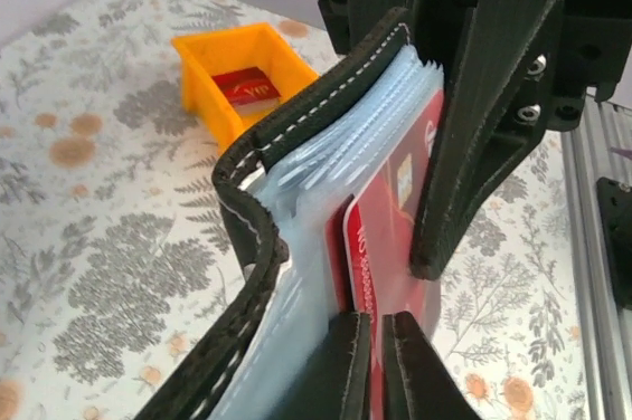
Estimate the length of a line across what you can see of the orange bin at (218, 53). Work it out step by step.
True span ≈ 13.8 cm
Opposite edges: (184, 106), (277, 33)
Apparent span = √((277 − 184)² + (106 − 33)²) = 118 px
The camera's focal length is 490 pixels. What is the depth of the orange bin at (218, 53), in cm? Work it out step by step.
Depth = focal length × true span / apparent span = 490 × 13.8 / 118 = 57.3 cm
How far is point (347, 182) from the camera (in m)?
0.09
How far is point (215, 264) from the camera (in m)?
0.44
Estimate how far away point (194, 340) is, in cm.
38.8
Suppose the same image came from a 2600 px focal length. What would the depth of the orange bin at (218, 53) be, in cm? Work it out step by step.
Depth = focal length × true span / apparent span = 2600 × 13.8 / 118 = 304.1 cm
